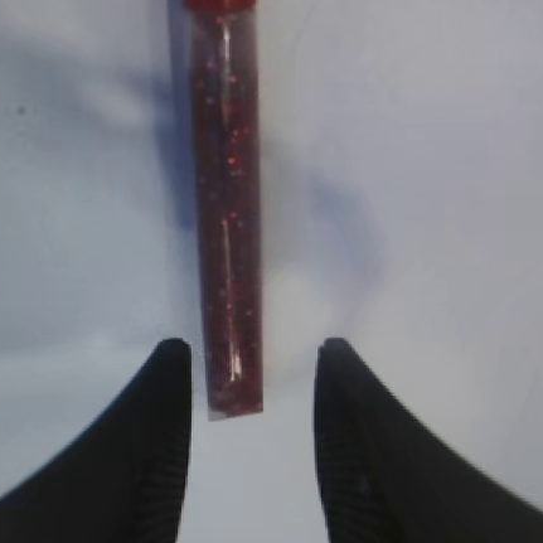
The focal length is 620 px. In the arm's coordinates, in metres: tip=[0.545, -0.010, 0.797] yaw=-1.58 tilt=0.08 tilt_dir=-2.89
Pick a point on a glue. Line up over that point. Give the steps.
Glue: pixel (224, 189)
Spot straight below the gripper: (252, 315)
Error right in the picture ~ -0.006 m
Error up in the picture ~ 0.030 m
Picture right, in the arm's axes = (cos(yaw), sin(yaw)) = (cos(-1.58), sin(-1.58)) = (-0.009, -1.000)
Picture up, in the arm's axes = (-sin(yaw), cos(yaw)) = (1.000, -0.009)
Move = error right * picture right + error up * picture up = -0.006 * (-0.009, -1.000) + 0.030 * (1.000, -0.009) = (0.030, 0.006) m
Target = tip + move = (0.545, -0.010) + (0.030, 0.006) = (0.575, -0.004) m
Distance to move = sqrt(0.030**2 + 0.006**2) = 0.031 m
Already lined up (within 0.02 m)? 0.031 >= 0.02, so no
